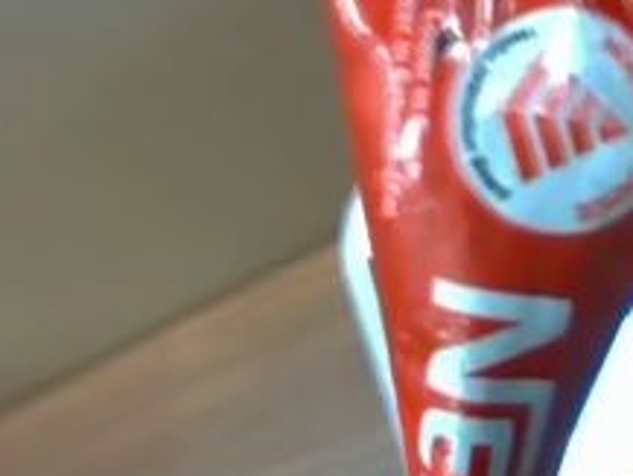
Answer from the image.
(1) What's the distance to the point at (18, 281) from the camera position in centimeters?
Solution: 39
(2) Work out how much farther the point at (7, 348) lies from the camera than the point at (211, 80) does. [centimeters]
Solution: 16
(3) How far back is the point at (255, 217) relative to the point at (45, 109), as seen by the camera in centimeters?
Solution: 6
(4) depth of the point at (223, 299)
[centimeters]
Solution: 41
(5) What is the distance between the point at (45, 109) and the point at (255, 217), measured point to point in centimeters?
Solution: 9
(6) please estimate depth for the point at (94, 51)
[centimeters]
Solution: 27
